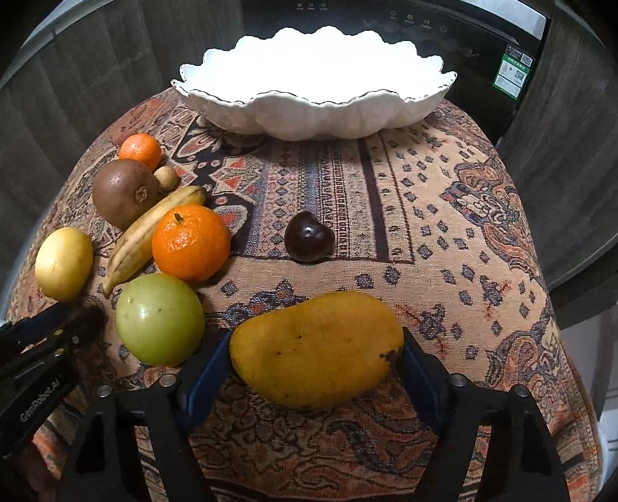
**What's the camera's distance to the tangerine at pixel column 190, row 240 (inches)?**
4.5 in.

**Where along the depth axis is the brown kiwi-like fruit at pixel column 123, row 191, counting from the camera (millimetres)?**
133 mm.

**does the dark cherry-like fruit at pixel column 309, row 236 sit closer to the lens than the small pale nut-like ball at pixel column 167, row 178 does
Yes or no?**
Yes.

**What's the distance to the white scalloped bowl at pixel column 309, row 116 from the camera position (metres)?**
0.135 m.

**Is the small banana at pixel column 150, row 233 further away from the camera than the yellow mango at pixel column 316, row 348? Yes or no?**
Yes.

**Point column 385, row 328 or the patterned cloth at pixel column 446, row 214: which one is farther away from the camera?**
The patterned cloth at pixel column 446, row 214.

